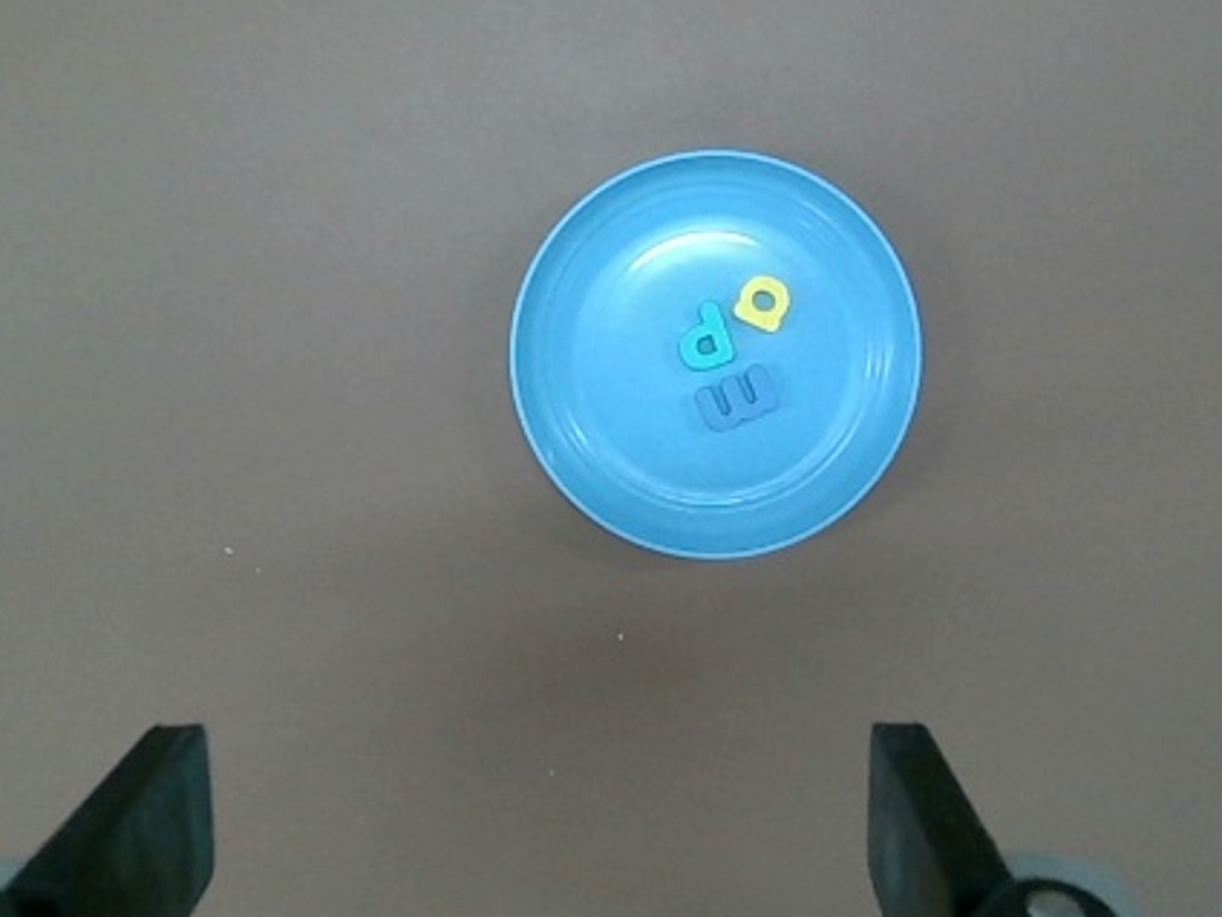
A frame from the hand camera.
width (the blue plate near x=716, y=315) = 196 mm
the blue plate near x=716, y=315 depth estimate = 549 mm
